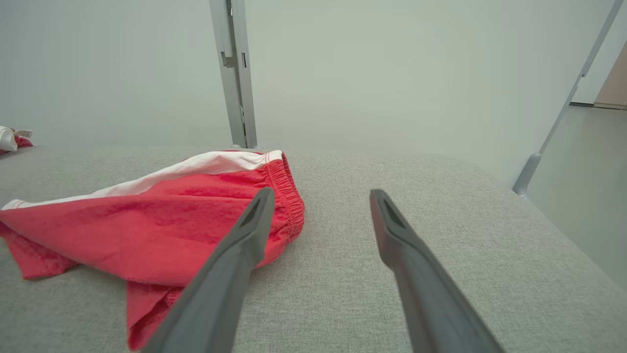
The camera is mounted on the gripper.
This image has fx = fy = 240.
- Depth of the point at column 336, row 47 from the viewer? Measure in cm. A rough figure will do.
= 63
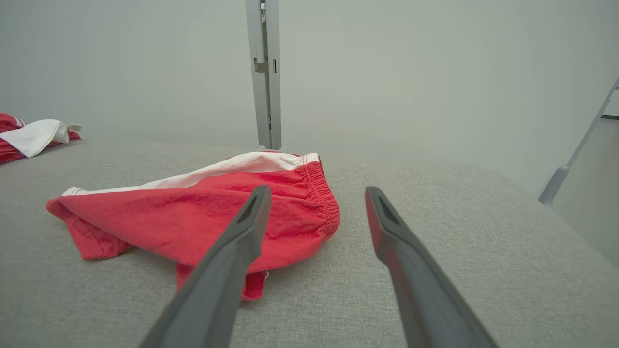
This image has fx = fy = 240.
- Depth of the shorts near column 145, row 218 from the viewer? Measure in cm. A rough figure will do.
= 21
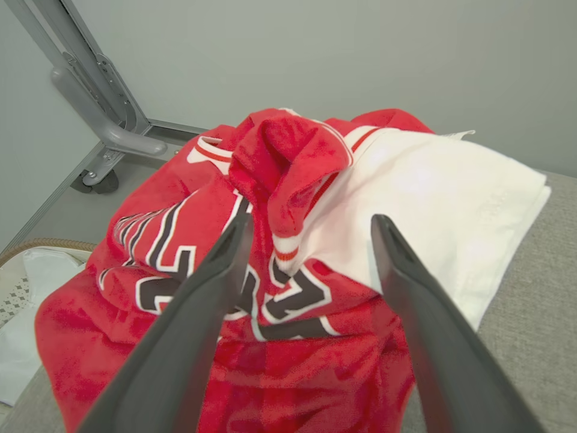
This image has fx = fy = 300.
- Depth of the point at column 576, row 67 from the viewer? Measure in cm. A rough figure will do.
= 32
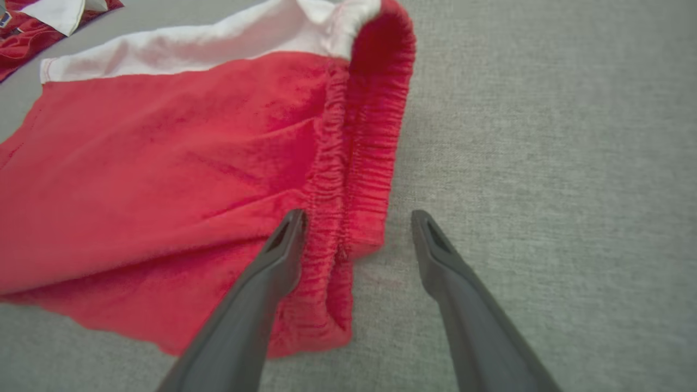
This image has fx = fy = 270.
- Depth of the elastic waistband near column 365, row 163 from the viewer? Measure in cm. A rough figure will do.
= 11
